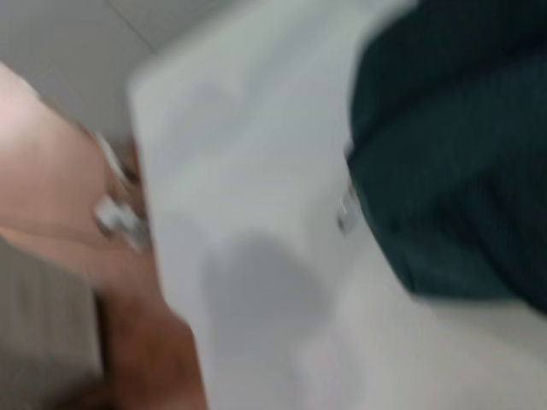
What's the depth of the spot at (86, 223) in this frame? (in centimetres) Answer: about 187.4 centimetres
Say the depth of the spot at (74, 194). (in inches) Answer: about 78.9 inches
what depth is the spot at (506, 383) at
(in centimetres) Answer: about 32.4 centimetres
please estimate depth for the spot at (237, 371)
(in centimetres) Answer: about 41.8 centimetres
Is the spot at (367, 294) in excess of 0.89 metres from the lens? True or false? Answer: false
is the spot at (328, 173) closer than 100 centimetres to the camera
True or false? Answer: true
